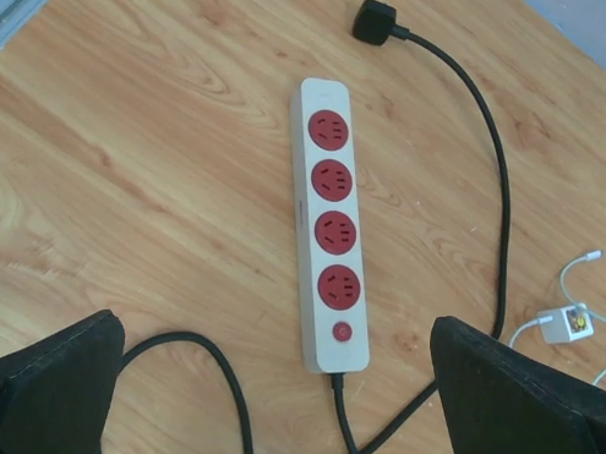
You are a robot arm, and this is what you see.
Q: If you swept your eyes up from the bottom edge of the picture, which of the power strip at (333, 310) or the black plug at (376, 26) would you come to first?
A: the power strip
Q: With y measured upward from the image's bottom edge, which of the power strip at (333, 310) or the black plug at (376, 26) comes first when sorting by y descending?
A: the black plug
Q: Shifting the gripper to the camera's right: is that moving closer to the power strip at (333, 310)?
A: yes
